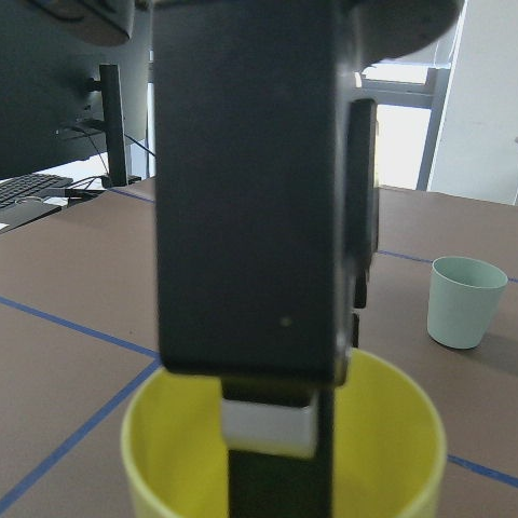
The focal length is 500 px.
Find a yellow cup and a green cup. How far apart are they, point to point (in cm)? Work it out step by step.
Yellow cup: pixel (389, 445), depth ≈ 13.9 cm
Green cup: pixel (449, 326), depth ≈ 53.9 cm
Gap in the image plane ≈ 18.5 cm
Depth gap = 53.9 - 13.9 = 40.0 cm
Straight-line distance = √(gap in the image plane² + depth gap²) = √(18.5² + 40.0²) = 44.1 cm
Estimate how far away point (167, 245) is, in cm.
8.2
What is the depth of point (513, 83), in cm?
190.4
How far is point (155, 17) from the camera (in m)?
0.082
